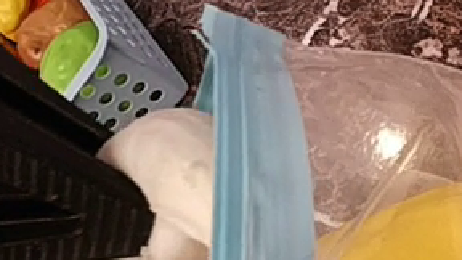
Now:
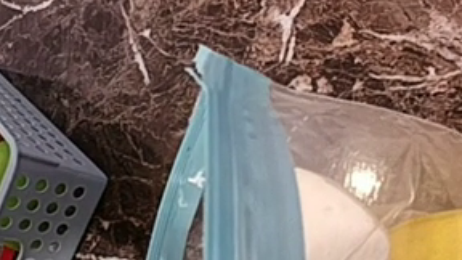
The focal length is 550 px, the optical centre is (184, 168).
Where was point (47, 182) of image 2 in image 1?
[128, 77]
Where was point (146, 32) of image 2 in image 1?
out of view
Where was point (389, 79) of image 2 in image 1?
out of view
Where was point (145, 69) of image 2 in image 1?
out of view
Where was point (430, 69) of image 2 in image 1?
out of view
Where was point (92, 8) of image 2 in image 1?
out of view
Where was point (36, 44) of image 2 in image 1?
out of view
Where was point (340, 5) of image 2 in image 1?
out of view
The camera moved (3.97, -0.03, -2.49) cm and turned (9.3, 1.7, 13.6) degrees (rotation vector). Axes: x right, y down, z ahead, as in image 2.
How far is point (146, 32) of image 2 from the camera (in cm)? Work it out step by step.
Same point in image 1: out of view, so can't triangulate
Depth by eye ≈ 38.8 cm
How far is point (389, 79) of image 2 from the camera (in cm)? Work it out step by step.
Same point in image 1: out of view, so can't triangulate
Depth by eye ≈ 25.2 cm
